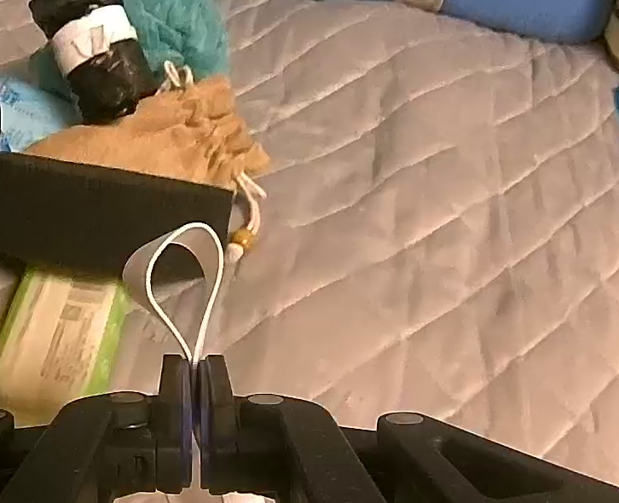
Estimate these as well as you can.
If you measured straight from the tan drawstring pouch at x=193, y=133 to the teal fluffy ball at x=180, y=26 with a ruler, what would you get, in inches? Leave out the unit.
2.5

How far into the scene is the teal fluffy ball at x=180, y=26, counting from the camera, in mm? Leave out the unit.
328

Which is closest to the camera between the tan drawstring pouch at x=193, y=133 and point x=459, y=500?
point x=459, y=500

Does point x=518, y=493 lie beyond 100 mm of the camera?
No.

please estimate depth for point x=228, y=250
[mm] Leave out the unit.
314

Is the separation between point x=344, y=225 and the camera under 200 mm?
No.

